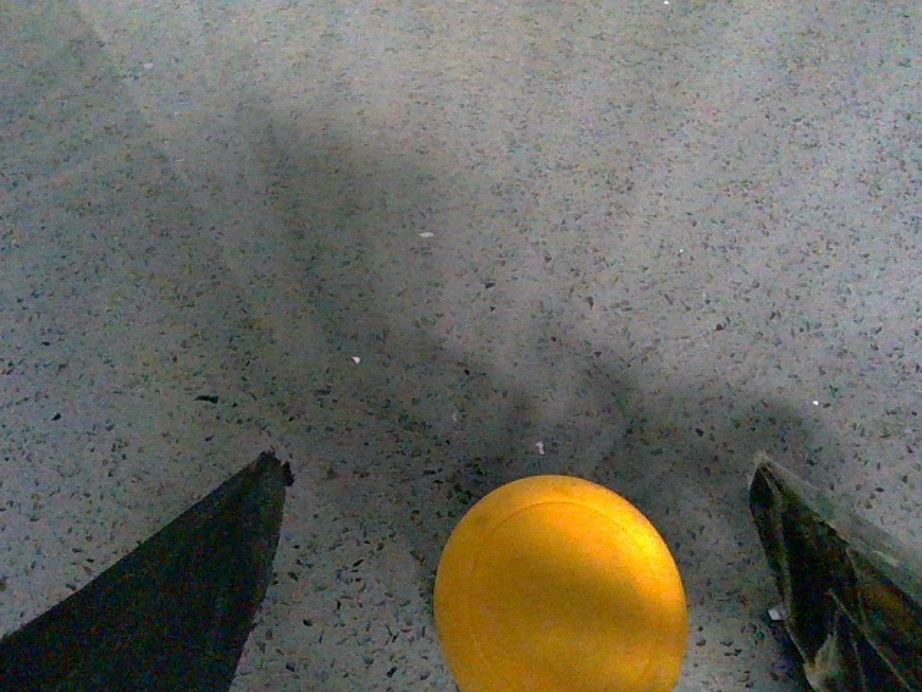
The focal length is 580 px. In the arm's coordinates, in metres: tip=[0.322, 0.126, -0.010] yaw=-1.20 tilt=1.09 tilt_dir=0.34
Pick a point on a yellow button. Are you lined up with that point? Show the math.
Yellow button: at (562, 584)
Spot straight below the gripper: (510, 475)
Gap right in the picture ≈ 0.005 m
Gap up in the picture ≈ -0.020 m
Picture right, in the arm's axes = (cos(yaw), sin(yaw)) = (cos(-1.20), sin(-1.20)) = (0.362, -0.932)
Picture up, in the arm's axes = (-sin(yaw), cos(yaw)) = (0.932, 0.362)
Move = gap right * picture right + gap up * picture up = 0.005 * (0.362, -0.932) + (-0.020) * (0.932, 0.362) = (-0.017, -0.012) m
Target = tip + move = (0.322, 0.126) + (-0.017, -0.012) = (0.305, 0.114) m
Length of the move = sqrt((-0.017)^2 + (-0.012)^2) = 0.021 m
Lined up (within 0.02 m)? 0.021 >= 0.02, so no
